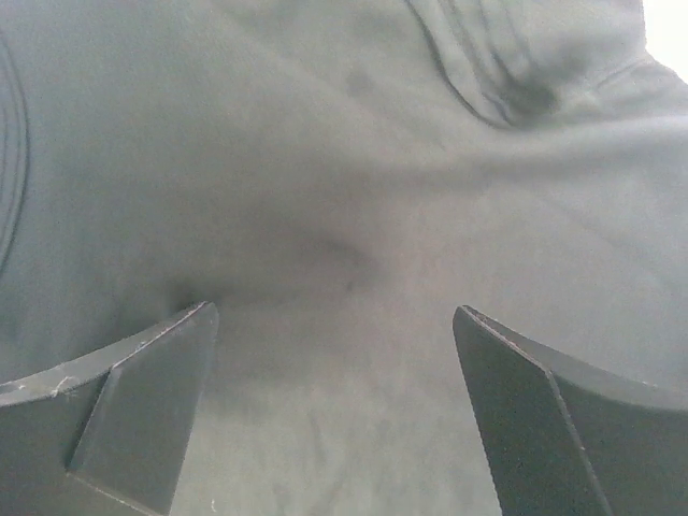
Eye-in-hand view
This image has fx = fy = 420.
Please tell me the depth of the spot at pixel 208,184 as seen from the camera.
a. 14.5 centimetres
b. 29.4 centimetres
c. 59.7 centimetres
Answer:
a
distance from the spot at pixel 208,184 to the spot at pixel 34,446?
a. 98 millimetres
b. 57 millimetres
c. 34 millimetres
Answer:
a
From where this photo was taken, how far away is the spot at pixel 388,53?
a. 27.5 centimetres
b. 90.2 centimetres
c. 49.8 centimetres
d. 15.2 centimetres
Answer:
d
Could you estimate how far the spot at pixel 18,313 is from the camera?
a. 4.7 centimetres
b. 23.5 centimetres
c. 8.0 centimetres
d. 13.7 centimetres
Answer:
d
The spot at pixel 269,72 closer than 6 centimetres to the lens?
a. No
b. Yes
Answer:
a
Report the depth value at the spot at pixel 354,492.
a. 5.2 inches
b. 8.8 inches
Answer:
b
